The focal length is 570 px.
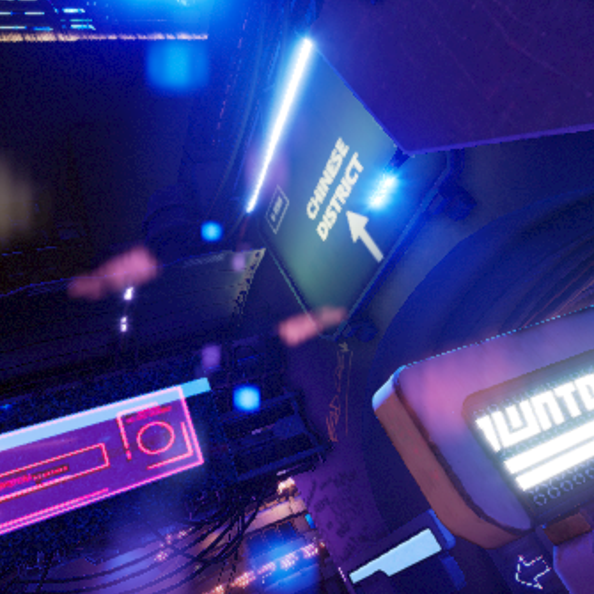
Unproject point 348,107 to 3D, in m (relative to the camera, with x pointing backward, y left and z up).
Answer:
(-15.06, -1.24, 4.91)

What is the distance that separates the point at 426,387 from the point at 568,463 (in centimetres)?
78

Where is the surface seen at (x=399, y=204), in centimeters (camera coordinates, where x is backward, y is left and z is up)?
(-1422, -240, 223)

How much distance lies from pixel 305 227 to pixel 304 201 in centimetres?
81

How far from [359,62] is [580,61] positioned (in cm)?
314

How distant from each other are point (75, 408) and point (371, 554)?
9416 millimetres

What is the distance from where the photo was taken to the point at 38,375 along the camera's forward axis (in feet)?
54.0

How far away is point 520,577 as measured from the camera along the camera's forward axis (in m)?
18.8

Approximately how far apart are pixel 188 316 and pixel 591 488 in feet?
53.0

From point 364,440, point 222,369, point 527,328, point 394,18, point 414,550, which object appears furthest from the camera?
point 222,369

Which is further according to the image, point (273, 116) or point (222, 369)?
point (222, 369)

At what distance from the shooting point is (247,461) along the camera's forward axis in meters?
19.2

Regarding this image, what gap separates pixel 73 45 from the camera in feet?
250

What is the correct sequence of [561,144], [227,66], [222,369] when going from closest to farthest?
[561,144] → [222,369] → [227,66]

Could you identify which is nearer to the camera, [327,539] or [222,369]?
[222,369]

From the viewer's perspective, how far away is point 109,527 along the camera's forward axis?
624 inches

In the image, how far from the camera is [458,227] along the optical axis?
13.7m

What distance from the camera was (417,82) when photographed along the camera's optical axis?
725cm

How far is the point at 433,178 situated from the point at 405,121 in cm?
590

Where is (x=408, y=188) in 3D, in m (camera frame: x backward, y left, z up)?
(-13.88, -2.55, 2.55)

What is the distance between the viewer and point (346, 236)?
53.0 feet

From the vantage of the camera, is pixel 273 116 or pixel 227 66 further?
pixel 227 66

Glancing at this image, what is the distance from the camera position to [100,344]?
55.8ft
